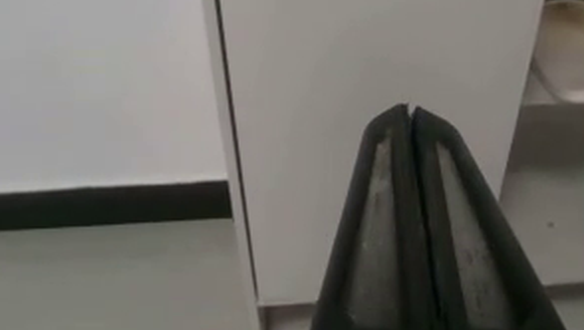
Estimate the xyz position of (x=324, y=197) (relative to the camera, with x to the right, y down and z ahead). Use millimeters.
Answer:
(33, 31, 623)

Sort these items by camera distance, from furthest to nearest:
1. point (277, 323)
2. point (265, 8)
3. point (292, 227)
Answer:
point (277, 323)
point (292, 227)
point (265, 8)

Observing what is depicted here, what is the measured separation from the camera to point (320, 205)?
62.9 centimetres

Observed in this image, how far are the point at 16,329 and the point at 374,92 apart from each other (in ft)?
1.969

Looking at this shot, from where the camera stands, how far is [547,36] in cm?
68.1

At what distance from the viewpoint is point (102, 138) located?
35.56 inches

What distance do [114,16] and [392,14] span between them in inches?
16.07

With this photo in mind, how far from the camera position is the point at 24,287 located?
3.022 feet

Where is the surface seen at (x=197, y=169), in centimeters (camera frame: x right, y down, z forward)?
(-13.1, 0.7, 94.6)

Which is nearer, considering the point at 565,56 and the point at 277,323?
the point at 565,56

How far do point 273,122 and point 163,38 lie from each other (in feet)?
1.010

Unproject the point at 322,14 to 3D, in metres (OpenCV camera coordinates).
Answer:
(0.025, -0.116, 0.499)

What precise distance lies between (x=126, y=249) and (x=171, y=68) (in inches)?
11.08

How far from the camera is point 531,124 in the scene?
0.900 m

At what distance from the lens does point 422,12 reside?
50.2 cm

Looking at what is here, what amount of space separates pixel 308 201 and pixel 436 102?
15.7 cm

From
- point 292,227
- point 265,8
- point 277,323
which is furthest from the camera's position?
point 277,323

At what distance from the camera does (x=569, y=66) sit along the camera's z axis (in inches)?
25.52

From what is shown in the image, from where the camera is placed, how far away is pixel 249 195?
0.612m

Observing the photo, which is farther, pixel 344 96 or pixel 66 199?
pixel 66 199

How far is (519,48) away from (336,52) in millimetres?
154

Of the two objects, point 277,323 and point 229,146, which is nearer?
point 229,146

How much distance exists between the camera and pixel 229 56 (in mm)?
517
